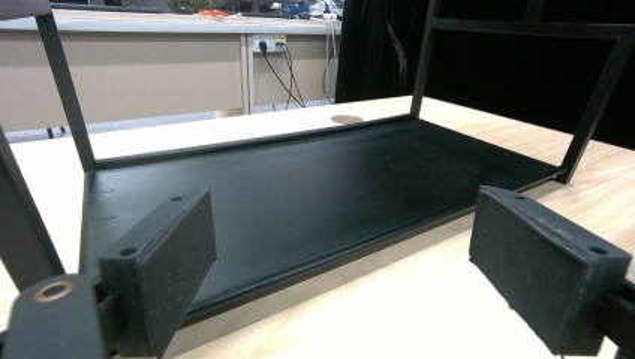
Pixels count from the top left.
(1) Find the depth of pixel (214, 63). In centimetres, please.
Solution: 127.4 centimetres.
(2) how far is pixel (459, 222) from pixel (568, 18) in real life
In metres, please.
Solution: 0.943 metres.
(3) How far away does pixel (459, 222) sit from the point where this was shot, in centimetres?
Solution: 22.3 centimetres.
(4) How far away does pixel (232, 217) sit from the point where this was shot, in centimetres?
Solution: 19.8 centimetres.
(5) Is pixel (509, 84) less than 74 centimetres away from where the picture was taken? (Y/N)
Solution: N.
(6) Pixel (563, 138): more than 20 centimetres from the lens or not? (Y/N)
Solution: Y.
